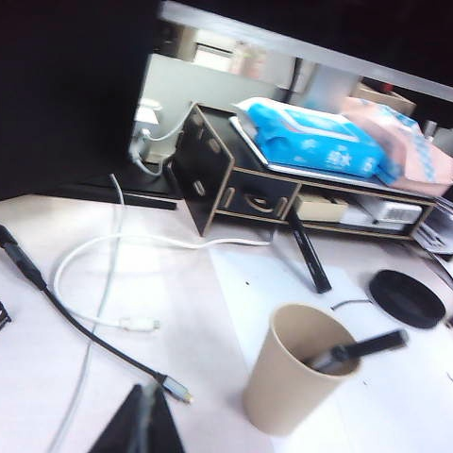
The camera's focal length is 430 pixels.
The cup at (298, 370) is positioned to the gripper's right.
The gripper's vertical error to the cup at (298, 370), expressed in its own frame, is 16.0 centimetres down.
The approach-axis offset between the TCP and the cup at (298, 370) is 15.6 centimetres.
